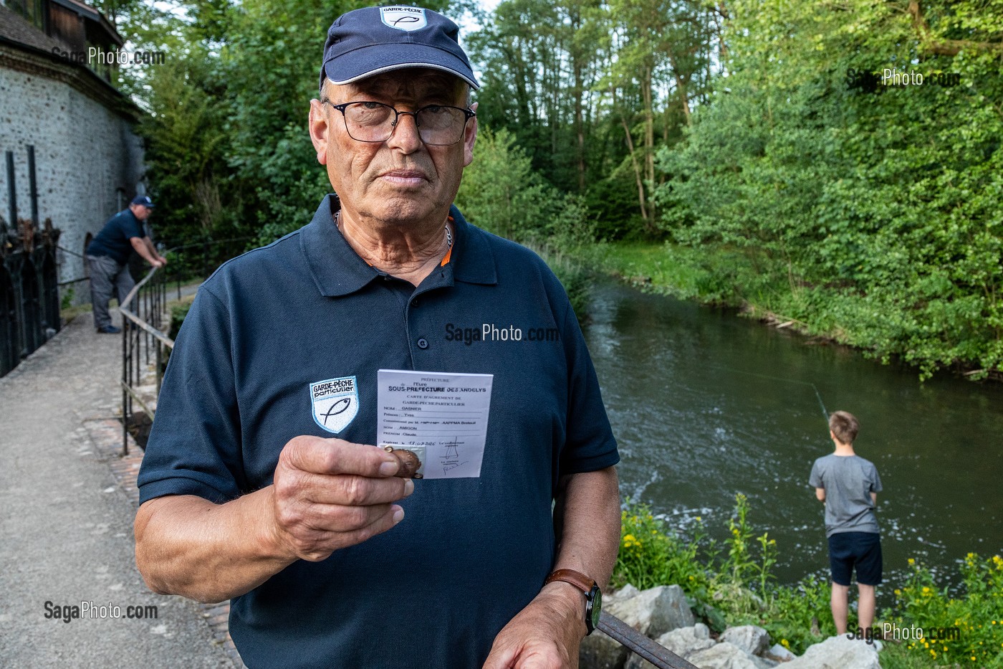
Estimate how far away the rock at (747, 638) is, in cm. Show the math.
Opposite edges: (726, 628), (769, 647)
Physical span ≈ 29.4 cm
Apparent span = √((769 - 726)² + (647 - 628)²) = 47 px
Focal length ≈ 790 px
Distance from the camera = focal length · physical span / apparent span = 790 · 29.4 / 47 = 494.2 cm
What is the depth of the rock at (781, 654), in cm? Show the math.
Opposite edges: (767, 649), (794, 659)
Physical span ≈ 18.5 cm
Apparent span = √((794 - 767)² + (659 - 649)²) = 29 px
Distance from the camera = focal length · physical span / apparent span = 790 · 18.5 / 29 = 504.0 cm
